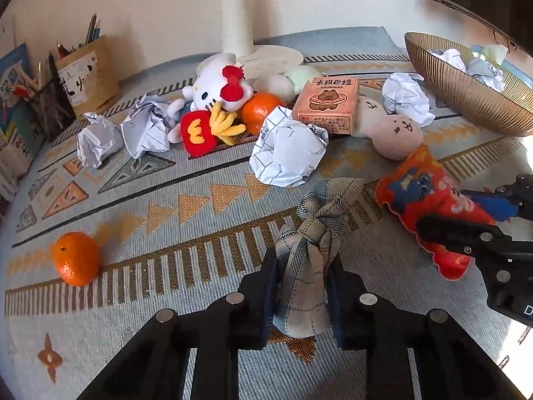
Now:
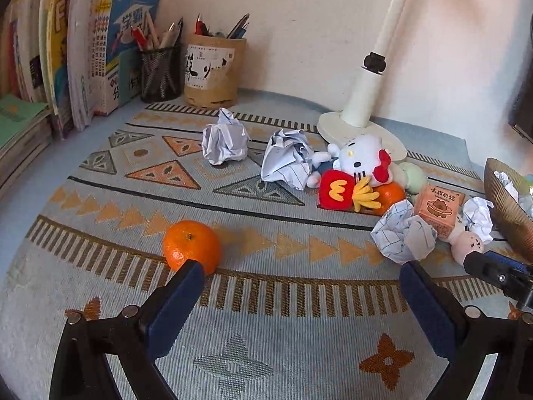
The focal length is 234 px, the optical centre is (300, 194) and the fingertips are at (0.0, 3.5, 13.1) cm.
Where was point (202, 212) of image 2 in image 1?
[90, 218]
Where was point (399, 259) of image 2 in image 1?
[284, 182]
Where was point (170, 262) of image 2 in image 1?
[65, 278]
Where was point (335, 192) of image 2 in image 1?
[194, 136]
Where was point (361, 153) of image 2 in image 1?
[206, 82]
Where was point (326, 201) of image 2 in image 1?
[193, 149]
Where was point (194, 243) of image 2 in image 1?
[66, 254]
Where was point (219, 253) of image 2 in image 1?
[99, 251]
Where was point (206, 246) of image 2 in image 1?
[76, 251]
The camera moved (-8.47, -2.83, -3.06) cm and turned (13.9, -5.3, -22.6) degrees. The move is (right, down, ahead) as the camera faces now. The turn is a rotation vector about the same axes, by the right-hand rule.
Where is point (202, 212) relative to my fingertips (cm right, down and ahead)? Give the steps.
In image 1: (90, 218)
Lens distortion: too large to triangulate
Estimated depth ≈ 18.5 cm
Right of the camera ≈ -8.3 cm
Down from the camera ≈ 1.5 cm
From the fingertips = (right, down, depth) - fingertips = (-8.3, 1.5, 18.5) - (0.0, 3.5, 13.1) = (-8.3, -2.0, 5.4) cm
Between the fingers? no
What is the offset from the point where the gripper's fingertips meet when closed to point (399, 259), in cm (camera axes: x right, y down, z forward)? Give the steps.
In image 1: (284, 182)
Lens distortion: too large to triangulate
Estimated depth ≈ 18.2 cm
Right of the camera ≈ 8.5 cm
Down from the camera ≈ 5.6 cm
From the fingertips = (right, down, depth) - fingertips = (8.5, 5.6, 18.2) - (0.0, 3.5, 13.1) = (8.5, 2.1, 5.1) cm
Between the fingers? no
